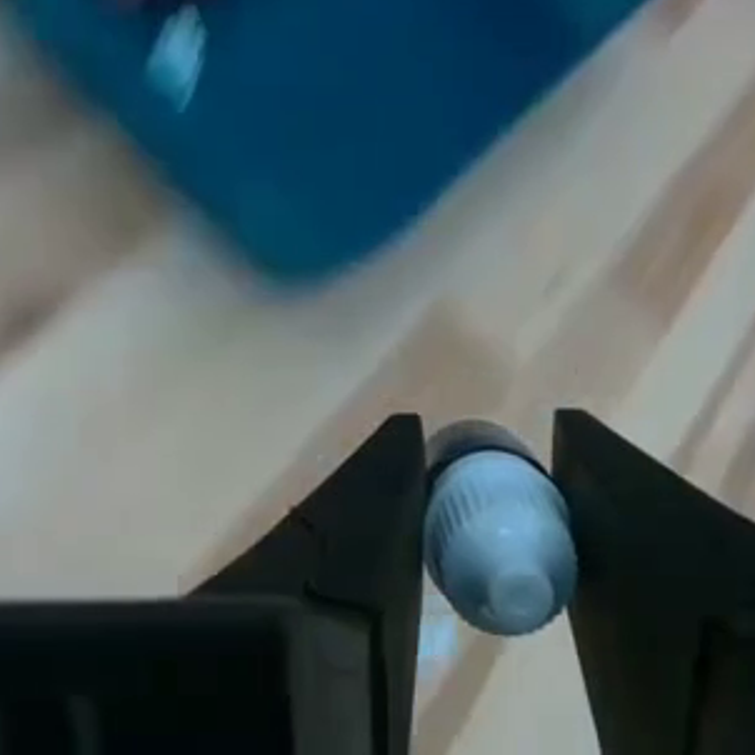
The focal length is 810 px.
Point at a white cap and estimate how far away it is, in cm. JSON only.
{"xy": [498, 541], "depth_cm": 8.5}
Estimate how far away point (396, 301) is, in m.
0.319
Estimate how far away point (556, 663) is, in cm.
29.7
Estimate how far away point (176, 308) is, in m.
0.280
